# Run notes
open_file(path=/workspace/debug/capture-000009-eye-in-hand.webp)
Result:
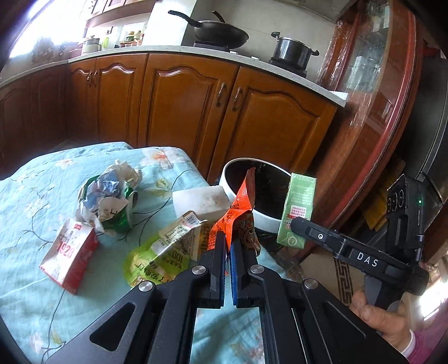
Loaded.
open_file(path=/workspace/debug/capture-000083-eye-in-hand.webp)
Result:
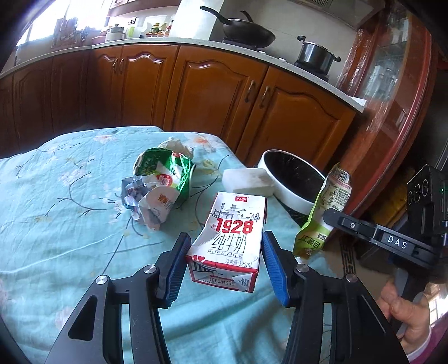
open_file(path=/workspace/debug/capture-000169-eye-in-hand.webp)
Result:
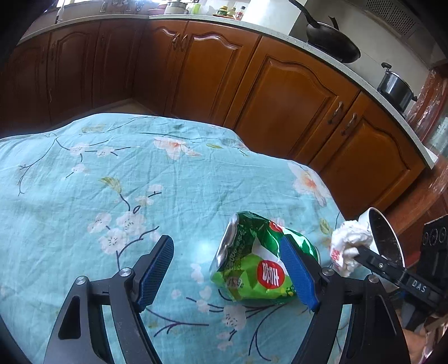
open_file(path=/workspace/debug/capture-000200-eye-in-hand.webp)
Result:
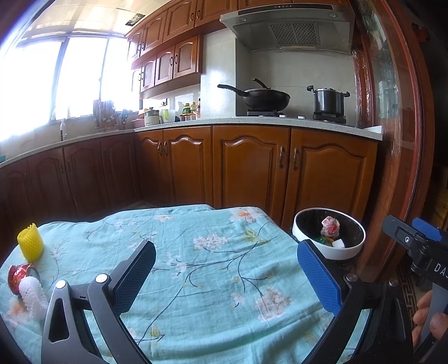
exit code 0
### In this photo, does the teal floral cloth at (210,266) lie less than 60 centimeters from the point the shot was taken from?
Yes.

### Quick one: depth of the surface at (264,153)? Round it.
97 centimeters.

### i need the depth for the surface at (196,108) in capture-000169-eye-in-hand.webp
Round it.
98 centimeters.

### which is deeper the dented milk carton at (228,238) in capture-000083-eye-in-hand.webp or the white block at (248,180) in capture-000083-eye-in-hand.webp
The white block.

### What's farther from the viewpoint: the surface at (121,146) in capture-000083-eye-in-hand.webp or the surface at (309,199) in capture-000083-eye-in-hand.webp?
The surface at (309,199) in capture-000083-eye-in-hand.webp.

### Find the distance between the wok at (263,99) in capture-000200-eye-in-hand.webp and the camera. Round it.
103 centimeters.

